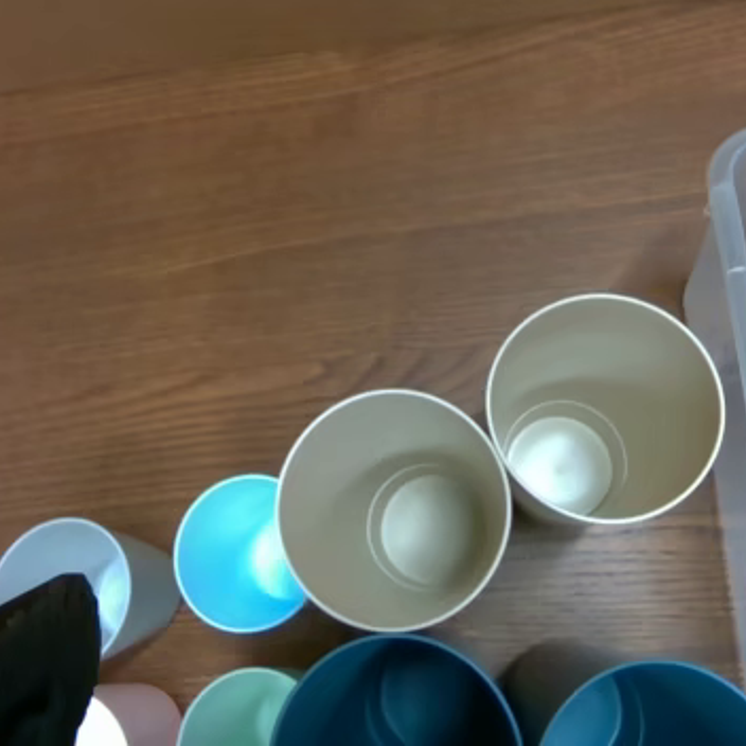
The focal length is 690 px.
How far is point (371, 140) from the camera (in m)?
0.505
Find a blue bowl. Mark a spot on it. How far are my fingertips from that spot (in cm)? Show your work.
Where the fingertips would meet: at (434, 610), depth ≈ 9.5 cm
Blue bowl: at (242, 594), depth ≈ 37.0 cm
Ahead = object depth − fingertip depth = 37.0 − 9.5 = 27.5 cm
Right of the fingertips ≈ -10.6 cm
Down from the fingertips ≈ 8.9 cm
Straight-line distance = √(ahead² + right² + down²) = √(27.5² + (-10.6)² + 8.9²) = 30.8 cm
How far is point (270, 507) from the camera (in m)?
0.378
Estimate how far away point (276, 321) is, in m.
0.470
